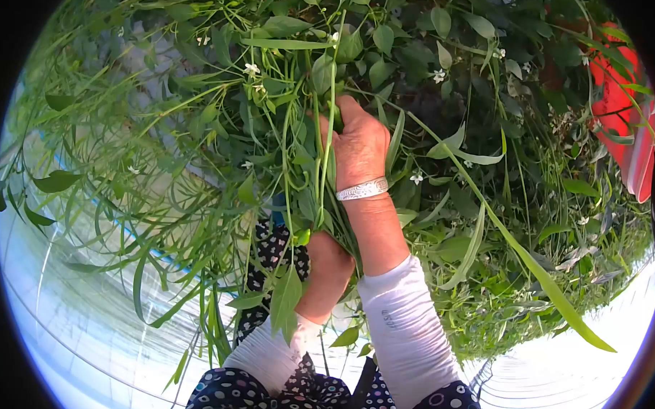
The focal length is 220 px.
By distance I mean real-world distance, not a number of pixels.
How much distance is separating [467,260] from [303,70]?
25.0 cm

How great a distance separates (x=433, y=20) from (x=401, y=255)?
0.259 meters

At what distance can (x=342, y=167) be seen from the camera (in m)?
0.205

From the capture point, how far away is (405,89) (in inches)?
15.53

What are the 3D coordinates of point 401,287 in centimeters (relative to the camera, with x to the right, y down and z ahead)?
(7.2, 8.1, 19.5)

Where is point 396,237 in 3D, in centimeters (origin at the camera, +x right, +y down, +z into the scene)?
(6.7, 3.2, 20.8)

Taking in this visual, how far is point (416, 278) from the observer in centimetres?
20.5

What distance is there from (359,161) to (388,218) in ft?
0.204

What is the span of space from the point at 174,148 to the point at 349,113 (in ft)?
1.698

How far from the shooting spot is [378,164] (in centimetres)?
21.5

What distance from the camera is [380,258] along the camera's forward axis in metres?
0.208

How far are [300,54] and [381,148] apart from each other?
0.151 meters

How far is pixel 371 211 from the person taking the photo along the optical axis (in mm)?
203

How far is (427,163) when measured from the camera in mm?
384

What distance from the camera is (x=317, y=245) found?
277mm

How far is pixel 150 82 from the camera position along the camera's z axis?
0.343 metres

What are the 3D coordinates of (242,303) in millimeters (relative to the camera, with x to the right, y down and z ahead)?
(-105, 122, 239)
